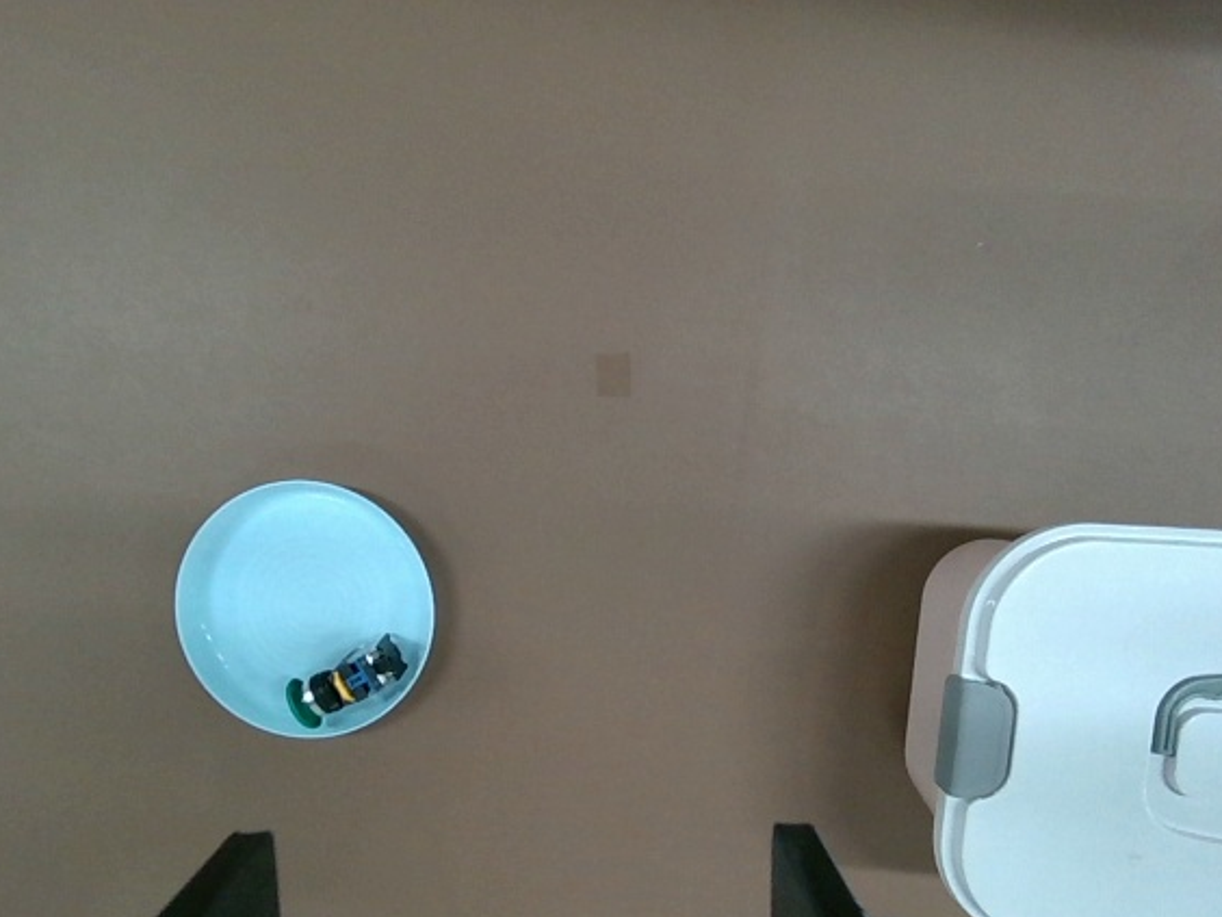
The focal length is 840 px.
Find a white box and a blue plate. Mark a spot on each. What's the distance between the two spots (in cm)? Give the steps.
White box: pixel (1108, 651), depth ≈ 44.2 cm
Blue plate: pixel (265, 573), depth ≈ 60.5 cm
Difference across the image ≈ 50.9 cm
Depth difference = 60.5 - 44.2 = 16.3 cm
Straight-line distance = √(difference across the image² + depth difference²) = √(50.9² + 16.3²) = 53.4 cm
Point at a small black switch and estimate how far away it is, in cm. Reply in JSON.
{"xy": [347, 683], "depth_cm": 57.6}
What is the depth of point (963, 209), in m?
0.567
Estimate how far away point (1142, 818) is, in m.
0.452
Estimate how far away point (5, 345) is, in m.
0.595
